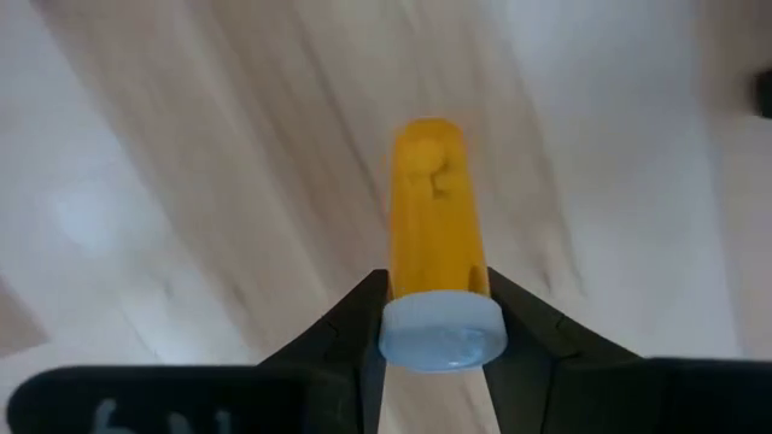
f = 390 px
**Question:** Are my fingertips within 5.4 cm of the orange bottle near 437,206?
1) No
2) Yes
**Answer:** 2) Yes

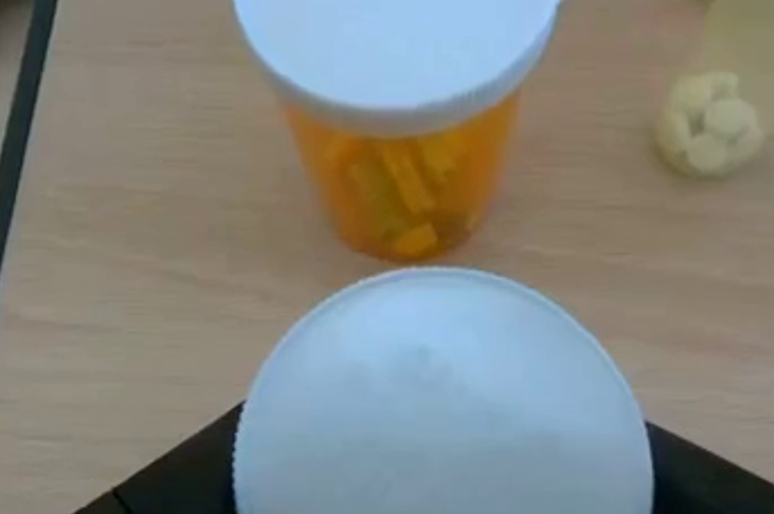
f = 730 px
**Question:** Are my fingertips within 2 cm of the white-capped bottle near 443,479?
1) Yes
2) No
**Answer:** 2) No

